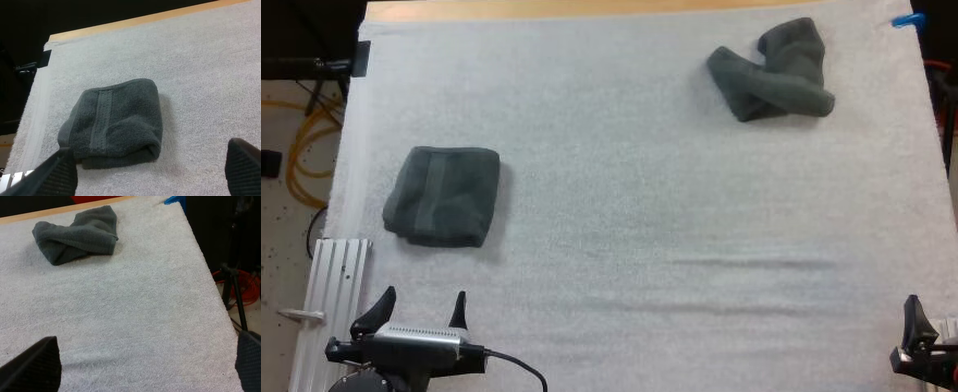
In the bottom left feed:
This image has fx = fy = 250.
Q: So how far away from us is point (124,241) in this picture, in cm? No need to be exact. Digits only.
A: 55
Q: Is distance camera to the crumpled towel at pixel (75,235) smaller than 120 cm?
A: yes
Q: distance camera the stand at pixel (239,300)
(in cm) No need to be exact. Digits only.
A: 103
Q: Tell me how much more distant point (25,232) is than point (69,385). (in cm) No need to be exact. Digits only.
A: 28
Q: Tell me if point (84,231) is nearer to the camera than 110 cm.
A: yes
